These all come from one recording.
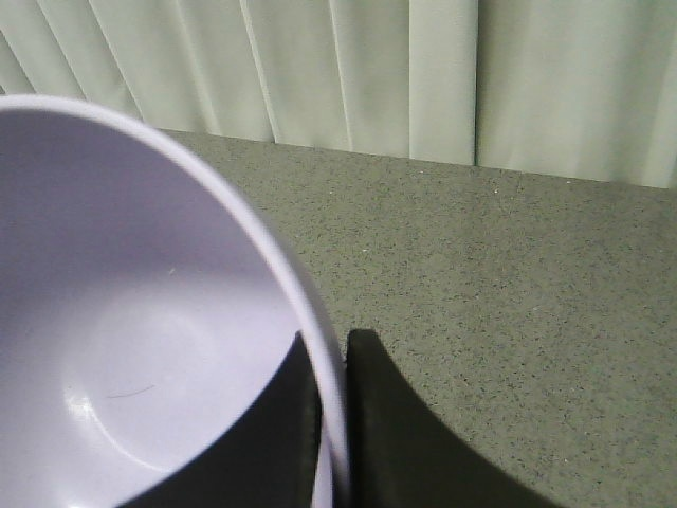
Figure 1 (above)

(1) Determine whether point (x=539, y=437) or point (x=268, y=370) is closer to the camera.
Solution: point (x=268, y=370)
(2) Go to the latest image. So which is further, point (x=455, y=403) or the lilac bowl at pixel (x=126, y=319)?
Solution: point (x=455, y=403)
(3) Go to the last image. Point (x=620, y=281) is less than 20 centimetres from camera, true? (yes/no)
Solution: no
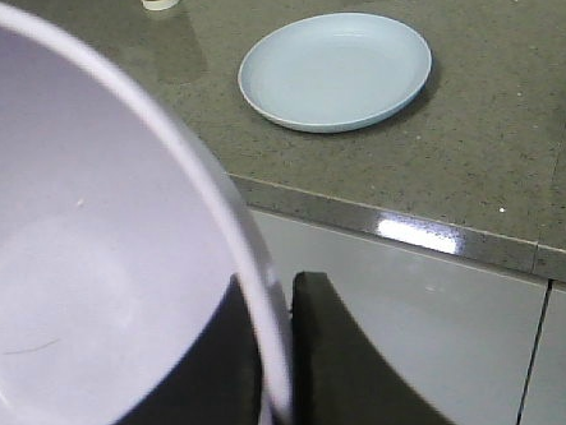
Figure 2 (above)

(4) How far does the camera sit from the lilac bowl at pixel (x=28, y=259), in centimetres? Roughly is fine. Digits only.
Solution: 16
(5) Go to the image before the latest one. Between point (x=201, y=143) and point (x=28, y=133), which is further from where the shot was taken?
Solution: point (x=201, y=143)
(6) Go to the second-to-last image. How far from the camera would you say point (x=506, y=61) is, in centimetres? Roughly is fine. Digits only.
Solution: 66
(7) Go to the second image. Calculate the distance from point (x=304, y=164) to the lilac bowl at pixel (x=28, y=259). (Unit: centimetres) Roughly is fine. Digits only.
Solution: 51
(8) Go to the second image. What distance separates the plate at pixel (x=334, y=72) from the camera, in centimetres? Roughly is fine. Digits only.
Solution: 76
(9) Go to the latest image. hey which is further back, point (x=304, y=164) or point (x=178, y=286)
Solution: point (x=304, y=164)
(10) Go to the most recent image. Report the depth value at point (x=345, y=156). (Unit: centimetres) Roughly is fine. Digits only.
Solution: 66
